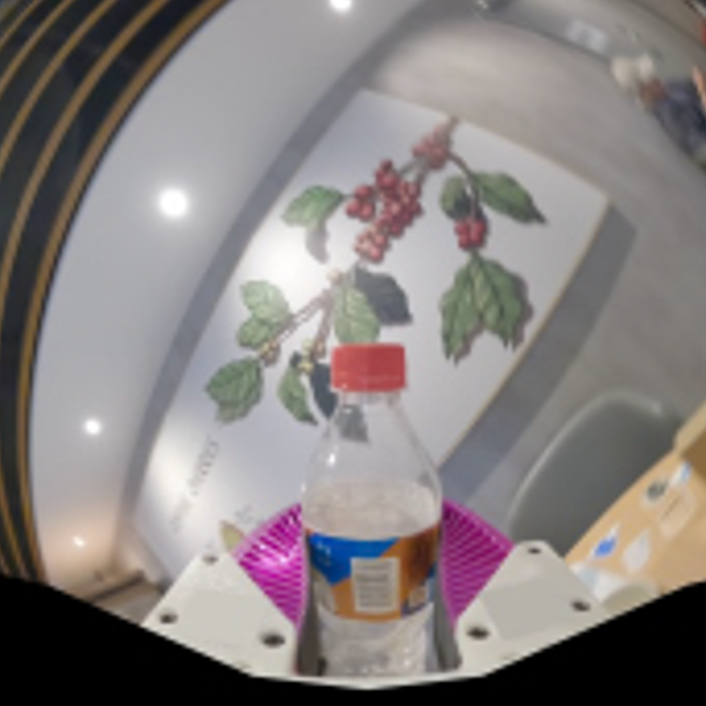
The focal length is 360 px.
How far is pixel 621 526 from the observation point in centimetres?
35.7

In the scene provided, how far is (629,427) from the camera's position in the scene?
764 millimetres

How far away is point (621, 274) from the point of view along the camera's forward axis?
1019 millimetres

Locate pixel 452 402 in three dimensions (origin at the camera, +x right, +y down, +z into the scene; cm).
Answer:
(34.2, 17.0, 120.9)

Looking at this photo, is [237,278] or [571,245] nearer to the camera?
[571,245]

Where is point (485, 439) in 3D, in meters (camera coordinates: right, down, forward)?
(0.467, 0.306, 1.197)

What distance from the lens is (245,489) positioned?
154.4 cm

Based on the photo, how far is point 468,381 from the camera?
1.191 meters

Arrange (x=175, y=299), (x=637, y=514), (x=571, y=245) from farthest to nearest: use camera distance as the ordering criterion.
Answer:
(x=175, y=299) > (x=571, y=245) > (x=637, y=514)

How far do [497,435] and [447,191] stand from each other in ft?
3.015

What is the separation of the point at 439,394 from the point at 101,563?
3428 millimetres

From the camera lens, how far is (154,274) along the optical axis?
61.21 inches

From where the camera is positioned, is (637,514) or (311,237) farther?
(311,237)

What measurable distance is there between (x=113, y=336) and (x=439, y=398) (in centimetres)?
158.1

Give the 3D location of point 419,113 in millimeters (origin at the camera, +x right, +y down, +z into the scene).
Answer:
(275, -1045, 1300)

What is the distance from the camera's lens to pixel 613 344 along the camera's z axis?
1.029 metres

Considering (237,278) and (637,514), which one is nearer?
(637,514)

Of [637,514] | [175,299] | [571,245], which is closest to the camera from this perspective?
[637,514]

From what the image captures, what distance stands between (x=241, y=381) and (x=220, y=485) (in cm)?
53.8

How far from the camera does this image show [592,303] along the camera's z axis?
1.066 metres

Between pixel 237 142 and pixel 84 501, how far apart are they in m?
2.514

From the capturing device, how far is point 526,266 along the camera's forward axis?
1126mm

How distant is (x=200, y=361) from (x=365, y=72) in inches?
68.20
